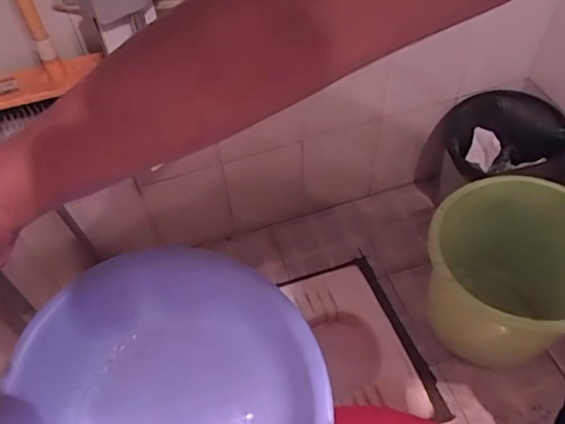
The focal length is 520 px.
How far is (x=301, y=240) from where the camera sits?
1.396 metres

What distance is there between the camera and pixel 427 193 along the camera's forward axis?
150.3cm

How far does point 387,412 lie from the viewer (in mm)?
995

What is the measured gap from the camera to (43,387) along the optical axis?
1.831 ft

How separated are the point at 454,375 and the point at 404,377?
0.112 metres

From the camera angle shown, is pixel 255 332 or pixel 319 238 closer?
pixel 255 332

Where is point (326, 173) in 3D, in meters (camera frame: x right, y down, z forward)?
(0.117, -0.104, 1.407)

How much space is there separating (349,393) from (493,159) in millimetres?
668

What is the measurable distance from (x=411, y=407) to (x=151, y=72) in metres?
1.062

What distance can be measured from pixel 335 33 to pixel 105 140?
0.143 metres

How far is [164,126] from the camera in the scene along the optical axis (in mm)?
295

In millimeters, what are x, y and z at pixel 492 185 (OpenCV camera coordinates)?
(430, -55, 1106)

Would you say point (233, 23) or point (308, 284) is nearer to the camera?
point (233, 23)

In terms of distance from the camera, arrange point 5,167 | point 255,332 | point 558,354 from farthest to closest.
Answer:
point 558,354 → point 255,332 → point 5,167

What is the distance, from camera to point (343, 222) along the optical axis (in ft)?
4.711

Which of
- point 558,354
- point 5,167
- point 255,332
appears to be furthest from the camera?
point 558,354

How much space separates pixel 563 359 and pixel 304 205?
69.7 centimetres

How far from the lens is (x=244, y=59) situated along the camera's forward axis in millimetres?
289

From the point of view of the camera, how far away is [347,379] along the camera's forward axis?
1.193 m

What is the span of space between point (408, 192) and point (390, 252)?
21.0 centimetres

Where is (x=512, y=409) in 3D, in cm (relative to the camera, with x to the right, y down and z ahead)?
(48.9, 42.1, 115.3)

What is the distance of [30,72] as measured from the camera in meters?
0.807
